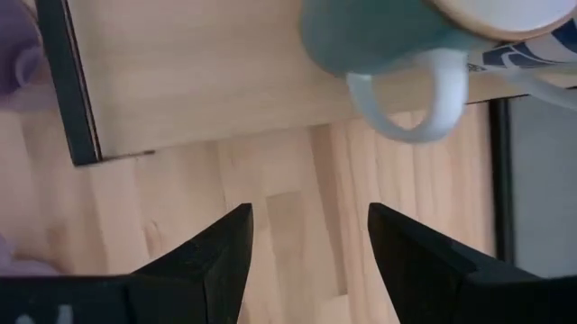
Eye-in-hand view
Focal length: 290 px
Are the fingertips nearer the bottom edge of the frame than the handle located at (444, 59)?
yes
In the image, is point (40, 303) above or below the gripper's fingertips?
below
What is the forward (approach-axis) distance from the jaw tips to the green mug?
approximately 5.3 centimeters
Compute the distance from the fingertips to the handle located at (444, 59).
approximately 7.9 centimeters
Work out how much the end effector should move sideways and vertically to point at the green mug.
2.7 centimeters to the right, then 6.3 centimeters up
